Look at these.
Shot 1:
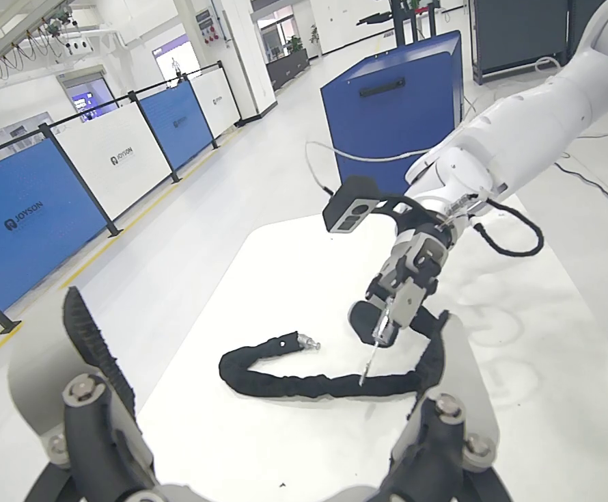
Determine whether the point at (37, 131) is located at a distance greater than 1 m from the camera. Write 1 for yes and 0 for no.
1
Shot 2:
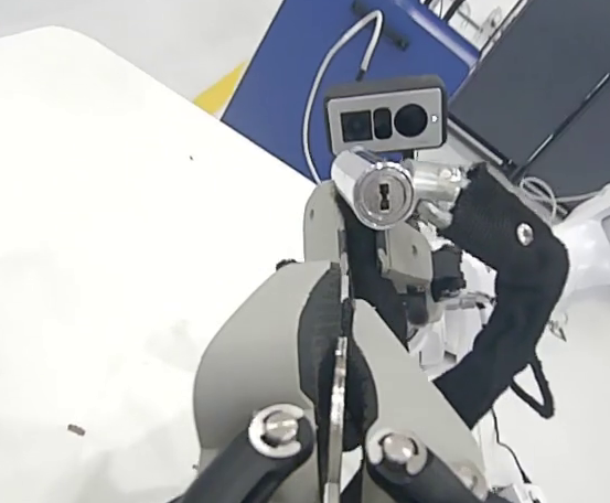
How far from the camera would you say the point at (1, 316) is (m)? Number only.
0.36
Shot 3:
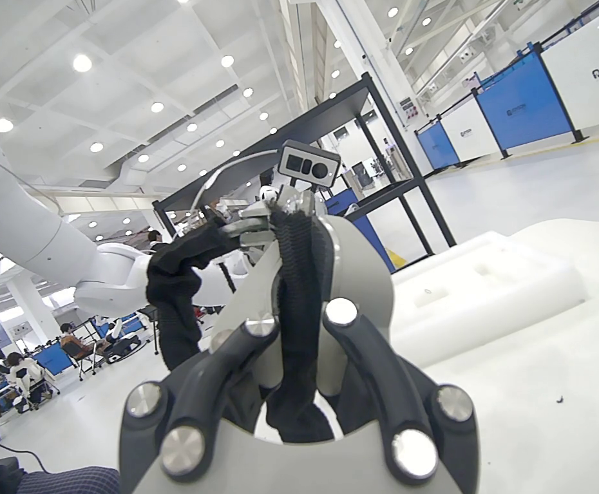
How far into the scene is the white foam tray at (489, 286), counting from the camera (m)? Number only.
0.36
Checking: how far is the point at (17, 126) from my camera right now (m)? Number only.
4.67
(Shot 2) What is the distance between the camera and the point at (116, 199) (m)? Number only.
0.52
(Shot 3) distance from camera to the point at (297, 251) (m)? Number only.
0.11
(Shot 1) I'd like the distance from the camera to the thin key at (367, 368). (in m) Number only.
0.40
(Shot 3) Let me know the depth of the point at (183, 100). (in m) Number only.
6.03
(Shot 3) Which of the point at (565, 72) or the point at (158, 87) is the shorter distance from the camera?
point at (565, 72)
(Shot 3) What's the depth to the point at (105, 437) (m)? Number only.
2.14
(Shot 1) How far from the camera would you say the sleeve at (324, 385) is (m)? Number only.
0.39
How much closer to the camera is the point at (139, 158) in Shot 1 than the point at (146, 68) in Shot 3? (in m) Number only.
1.06
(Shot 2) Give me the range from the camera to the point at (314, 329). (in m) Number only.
0.12
